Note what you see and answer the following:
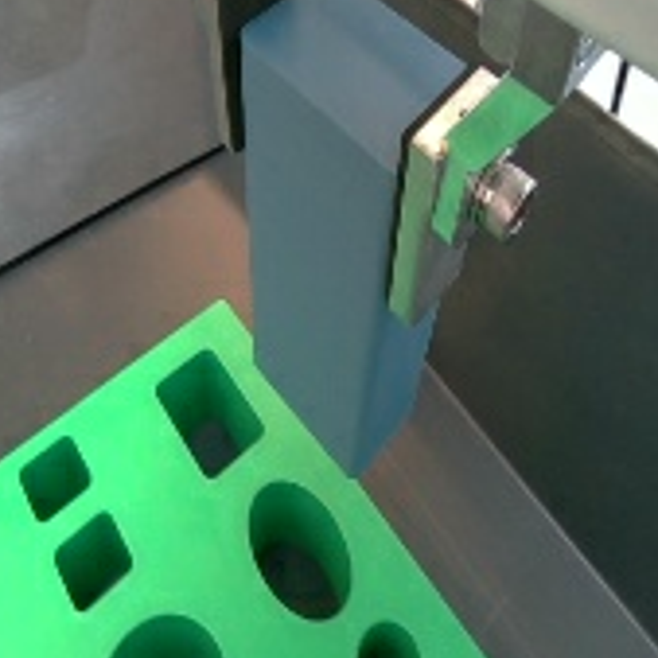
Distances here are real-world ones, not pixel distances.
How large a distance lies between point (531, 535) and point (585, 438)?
51 millimetres

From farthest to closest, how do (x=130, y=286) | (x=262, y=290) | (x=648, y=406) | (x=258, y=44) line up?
1. (x=130, y=286)
2. (x=648, y=406)
3. (x=262, y=290)
4. (x=258, y=44)

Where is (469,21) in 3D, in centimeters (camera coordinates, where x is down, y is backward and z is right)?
(-12.1, -31.7, 7.3)

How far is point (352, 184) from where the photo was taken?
5.08 inches

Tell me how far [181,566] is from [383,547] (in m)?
0.089

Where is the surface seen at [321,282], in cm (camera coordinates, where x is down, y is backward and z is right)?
(-0.9, -15.6, -0.2)

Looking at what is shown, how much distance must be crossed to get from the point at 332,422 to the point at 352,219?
65 mm

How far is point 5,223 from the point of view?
0.399m

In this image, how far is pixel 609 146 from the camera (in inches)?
11.17

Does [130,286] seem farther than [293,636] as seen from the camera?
Yes

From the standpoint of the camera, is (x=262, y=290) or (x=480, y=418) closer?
(x=262, y=290)

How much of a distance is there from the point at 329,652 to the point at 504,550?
0.124 m

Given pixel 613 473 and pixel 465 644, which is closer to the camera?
pixel 465 644

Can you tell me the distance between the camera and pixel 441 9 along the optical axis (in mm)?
329

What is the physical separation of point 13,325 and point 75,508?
0.503ft

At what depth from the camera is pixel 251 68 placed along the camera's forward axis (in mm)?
135

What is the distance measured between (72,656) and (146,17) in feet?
1.134

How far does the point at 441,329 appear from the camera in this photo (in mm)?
374

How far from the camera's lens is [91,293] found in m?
0.398

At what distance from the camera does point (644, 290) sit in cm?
28.4

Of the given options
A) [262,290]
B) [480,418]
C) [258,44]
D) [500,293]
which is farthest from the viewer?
[480,418]

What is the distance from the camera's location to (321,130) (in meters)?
0.128

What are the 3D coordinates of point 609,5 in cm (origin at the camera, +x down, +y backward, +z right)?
(-2.8, -7.0, 3.2)
